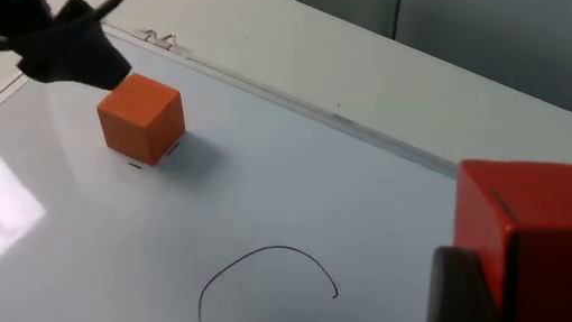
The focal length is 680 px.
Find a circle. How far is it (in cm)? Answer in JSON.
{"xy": [269, 301], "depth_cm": 52.4}
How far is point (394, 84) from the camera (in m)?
0.709
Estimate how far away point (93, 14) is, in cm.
41.6
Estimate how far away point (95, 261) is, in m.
0.534
